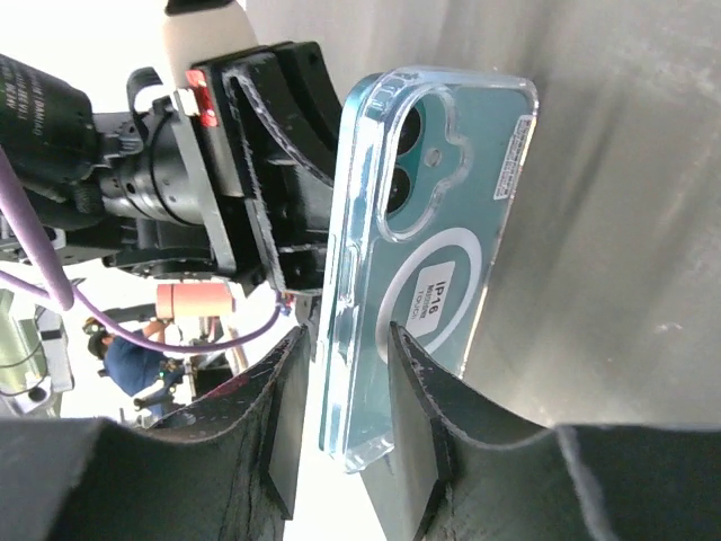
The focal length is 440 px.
- viewer distance to the spot at (409, 451): 90mm
- viewer distance to the spot at (534, 130): 154mm
- viewer distance to the spot at (500, 211): 165mm
- viewer distance to the spot at (366, 134): 115mm
- viewer distance to the spot at (519, 211): 165mm
